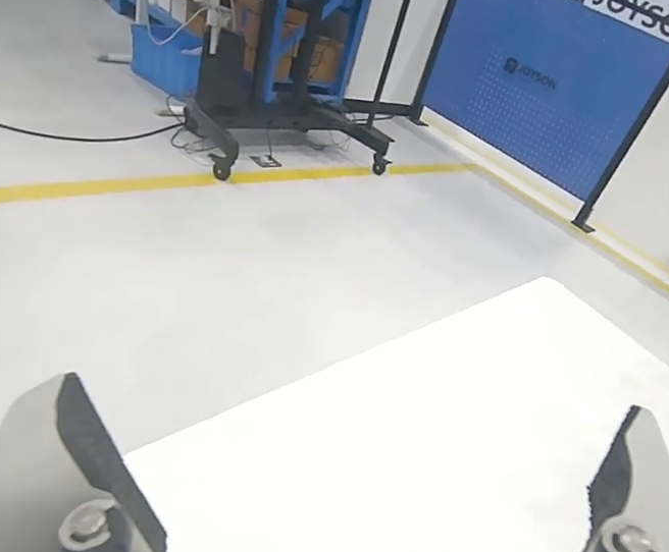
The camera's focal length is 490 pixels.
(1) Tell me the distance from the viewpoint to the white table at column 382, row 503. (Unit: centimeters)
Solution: 37.8 cm.
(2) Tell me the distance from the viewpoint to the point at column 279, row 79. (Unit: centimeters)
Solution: 298.1 cm.
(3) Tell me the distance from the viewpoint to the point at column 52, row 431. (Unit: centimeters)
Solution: 8.5 cm.
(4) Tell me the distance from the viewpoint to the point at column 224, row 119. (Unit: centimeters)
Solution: 238.3 cm.
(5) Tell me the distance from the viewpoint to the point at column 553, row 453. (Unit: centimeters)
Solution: 49.3 cm.
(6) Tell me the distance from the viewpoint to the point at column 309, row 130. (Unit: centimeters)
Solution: 279.4 cm.
